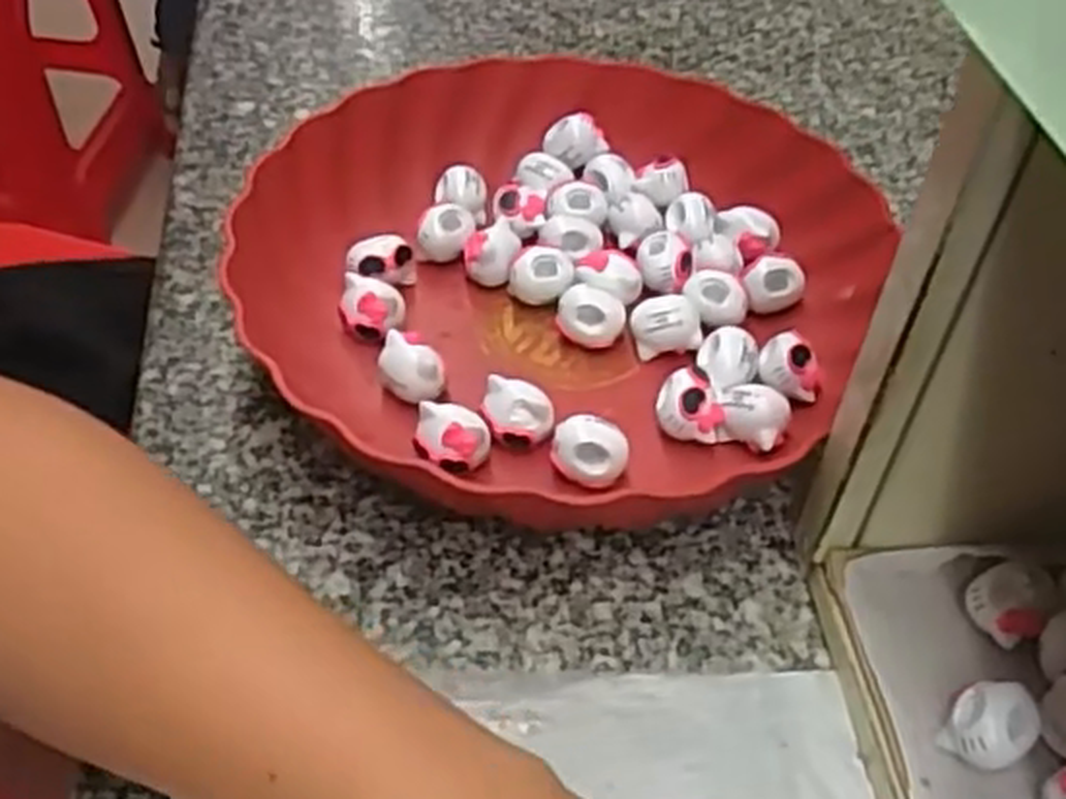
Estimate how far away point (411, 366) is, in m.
0.39
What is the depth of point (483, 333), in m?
0.40
